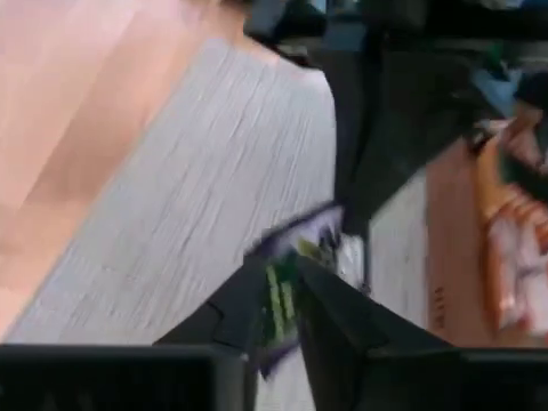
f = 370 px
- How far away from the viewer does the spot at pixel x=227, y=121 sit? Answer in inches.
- 12.1 in
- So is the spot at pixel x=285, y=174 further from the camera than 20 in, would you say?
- nope
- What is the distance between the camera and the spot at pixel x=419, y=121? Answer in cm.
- 14.9 cm
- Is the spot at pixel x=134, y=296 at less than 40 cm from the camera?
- yep
